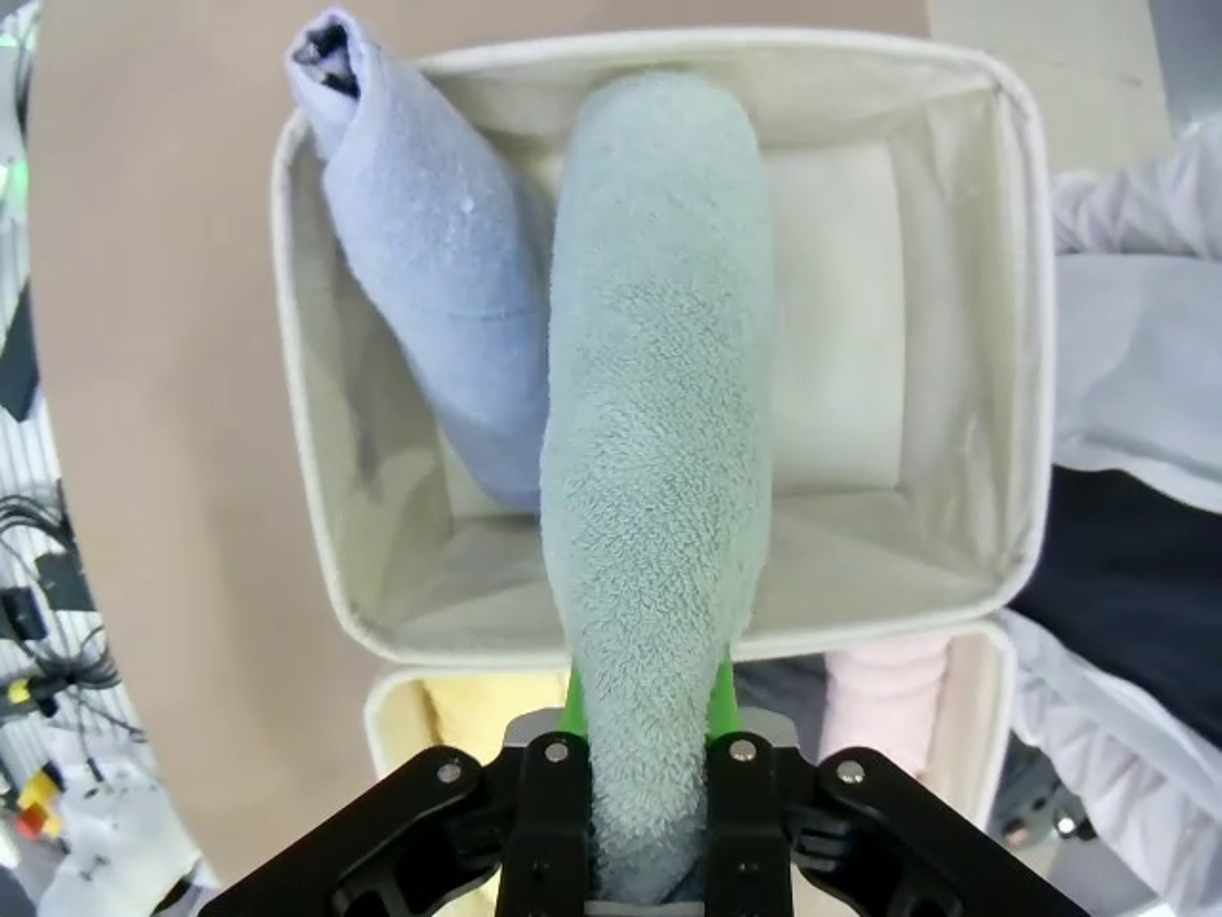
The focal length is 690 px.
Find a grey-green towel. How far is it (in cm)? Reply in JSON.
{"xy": [659, 478], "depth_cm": 12.5}
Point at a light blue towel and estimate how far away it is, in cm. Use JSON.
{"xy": [430, 266], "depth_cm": 21.5}
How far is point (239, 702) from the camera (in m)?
0.43
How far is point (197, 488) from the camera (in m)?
0.39
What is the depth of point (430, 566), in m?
0.33
